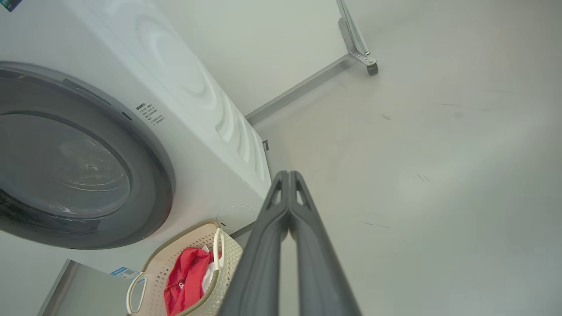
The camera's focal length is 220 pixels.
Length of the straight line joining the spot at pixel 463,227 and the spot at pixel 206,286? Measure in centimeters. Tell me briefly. Close to 60.6 centimeters.
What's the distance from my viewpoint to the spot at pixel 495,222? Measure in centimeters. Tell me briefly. Around 38.7 centimeters.
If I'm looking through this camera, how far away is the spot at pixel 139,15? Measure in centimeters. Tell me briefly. 47.8 centimeters or so.
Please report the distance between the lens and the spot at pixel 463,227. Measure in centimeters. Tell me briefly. It's 41.1 centimeters away.
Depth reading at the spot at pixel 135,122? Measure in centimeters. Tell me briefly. Roughly 41.0 centimeters.
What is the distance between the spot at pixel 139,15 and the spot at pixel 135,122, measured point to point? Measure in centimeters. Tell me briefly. I'd say 27.7 centimeters.
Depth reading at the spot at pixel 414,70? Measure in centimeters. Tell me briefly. 78.3 centimeters from the camera.
